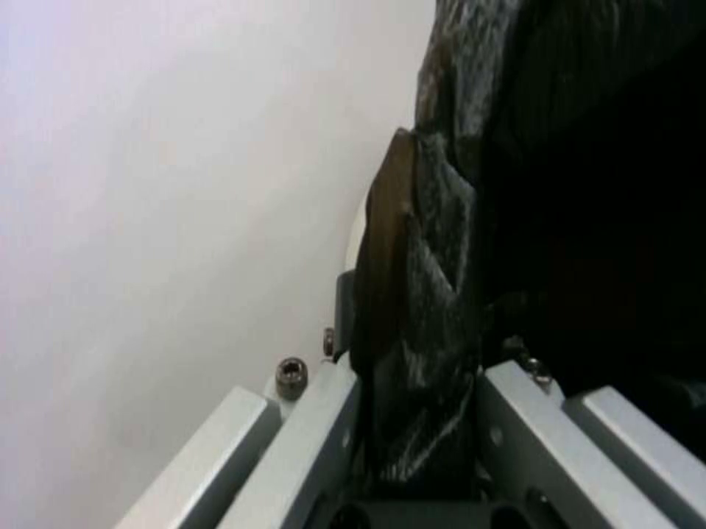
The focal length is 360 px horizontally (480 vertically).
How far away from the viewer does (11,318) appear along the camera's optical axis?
0.199 m

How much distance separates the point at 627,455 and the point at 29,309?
27.2 cm

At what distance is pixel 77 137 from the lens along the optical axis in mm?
215

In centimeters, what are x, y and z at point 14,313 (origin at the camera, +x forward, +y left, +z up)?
(20.0, 18.8, -2.1)

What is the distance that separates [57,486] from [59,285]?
8.3cm

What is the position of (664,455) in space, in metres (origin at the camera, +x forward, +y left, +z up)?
(0.076, -0.066, -0.030)

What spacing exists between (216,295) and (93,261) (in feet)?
0.232

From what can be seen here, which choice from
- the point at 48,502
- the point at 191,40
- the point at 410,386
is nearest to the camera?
the point at 410,386

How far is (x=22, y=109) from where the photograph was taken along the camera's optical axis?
0.692 ft

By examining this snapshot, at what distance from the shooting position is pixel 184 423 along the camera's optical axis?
0.695ft

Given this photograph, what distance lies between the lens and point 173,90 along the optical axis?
228mm

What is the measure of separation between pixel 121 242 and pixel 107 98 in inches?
2.70

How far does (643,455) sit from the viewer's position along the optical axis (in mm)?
77

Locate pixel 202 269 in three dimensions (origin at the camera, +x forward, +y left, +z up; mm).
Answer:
(222, 92, -2)

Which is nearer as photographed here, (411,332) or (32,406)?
(411,332)

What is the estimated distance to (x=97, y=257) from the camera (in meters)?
0.211

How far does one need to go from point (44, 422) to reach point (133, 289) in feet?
0.226

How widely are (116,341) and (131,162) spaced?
0.081m

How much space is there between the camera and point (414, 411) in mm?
97

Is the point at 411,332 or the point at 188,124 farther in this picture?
the point at 188,124

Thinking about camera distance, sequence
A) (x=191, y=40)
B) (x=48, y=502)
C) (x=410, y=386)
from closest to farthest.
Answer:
(x=410, y=386) → (x=48, y=502) → (x=191, y=40)

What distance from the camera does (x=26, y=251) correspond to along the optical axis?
204 mm
